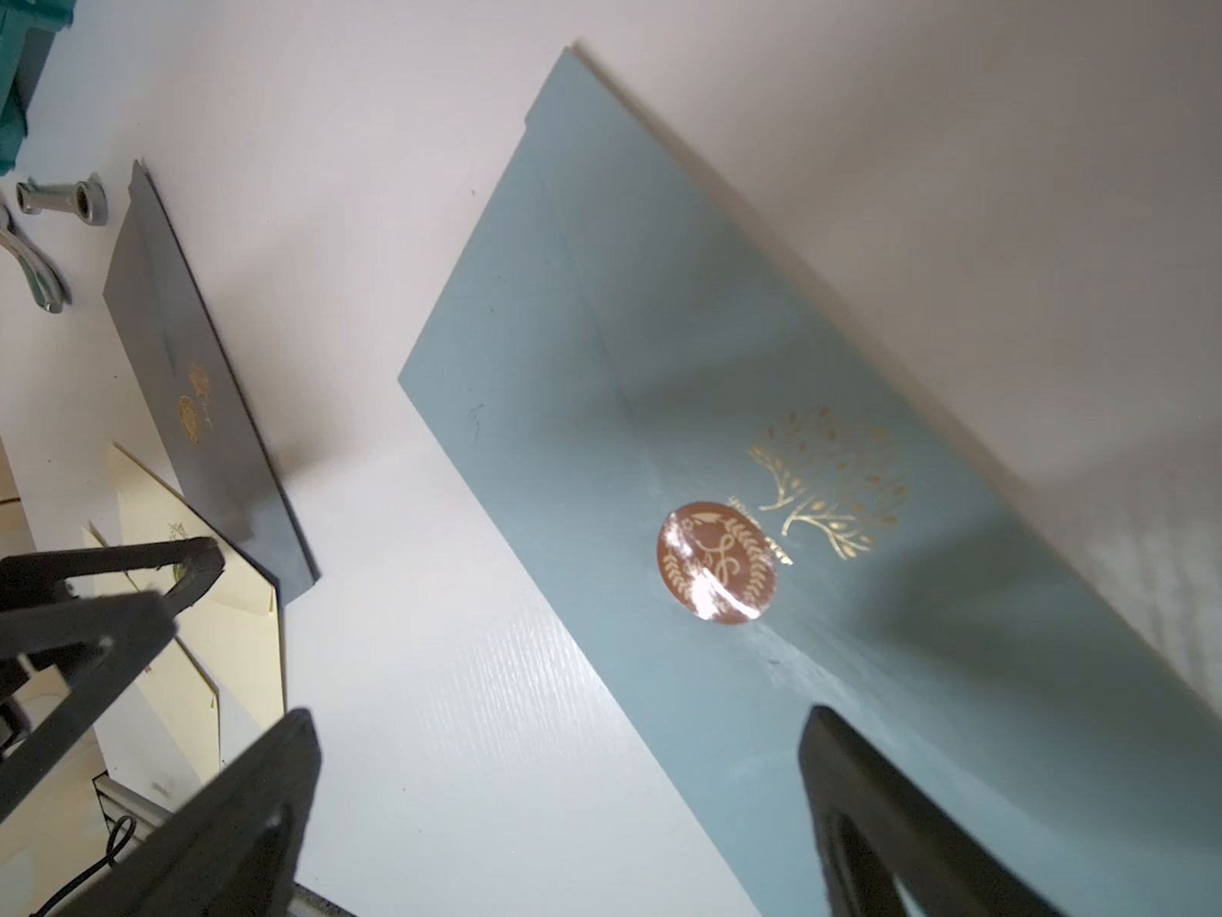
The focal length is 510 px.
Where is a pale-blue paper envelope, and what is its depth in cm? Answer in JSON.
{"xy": [680, 382], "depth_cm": 12.7}
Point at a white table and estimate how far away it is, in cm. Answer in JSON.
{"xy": [410, 603], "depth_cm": 20.2}
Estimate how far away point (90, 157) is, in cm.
28.6
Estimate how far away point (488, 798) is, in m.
0.199
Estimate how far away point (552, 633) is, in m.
0.165
